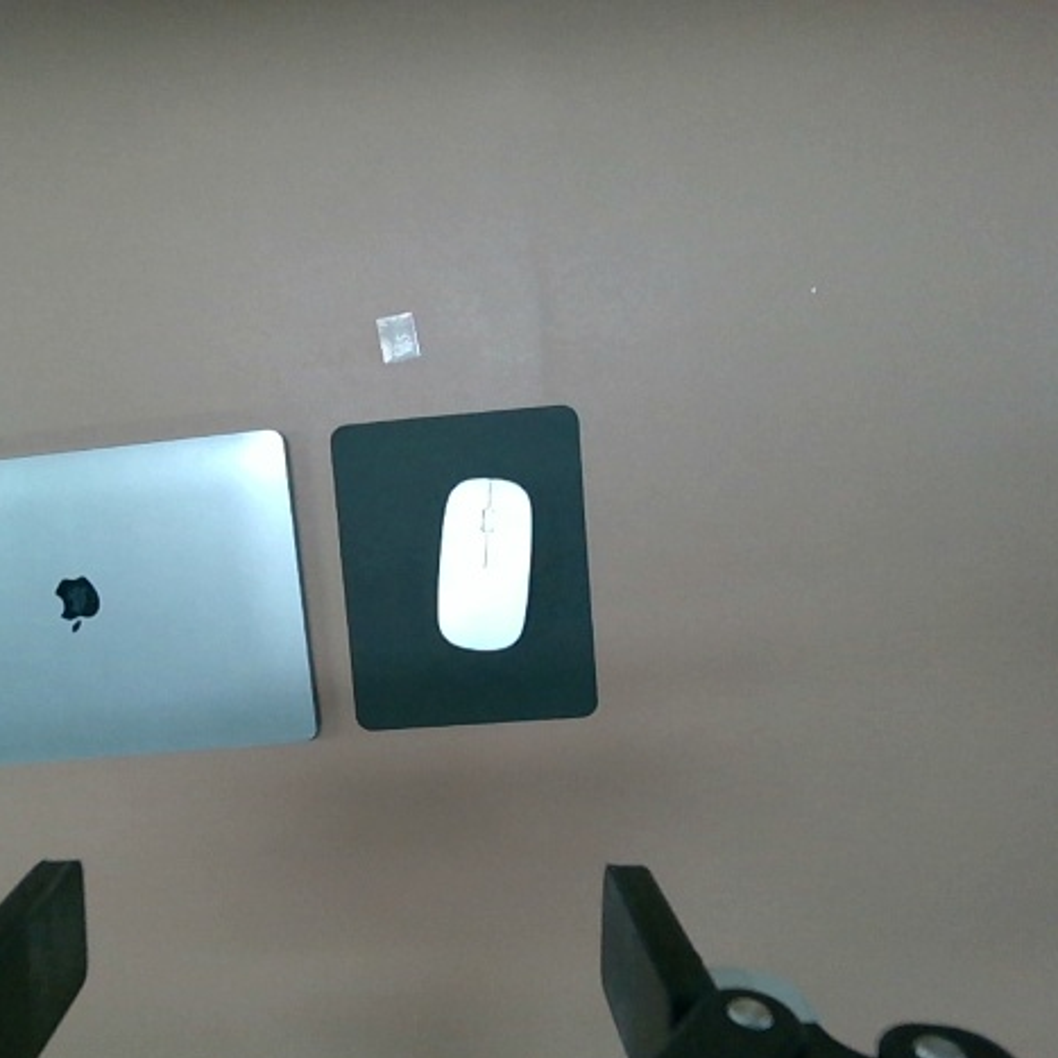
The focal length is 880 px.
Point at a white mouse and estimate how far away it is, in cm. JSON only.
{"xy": [488, 510], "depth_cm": 57.4}
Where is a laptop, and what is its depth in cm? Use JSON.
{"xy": [89, 601], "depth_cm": 59.8}
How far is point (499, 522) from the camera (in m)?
0.574
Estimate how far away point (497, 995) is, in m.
0.612
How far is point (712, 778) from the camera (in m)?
0.583
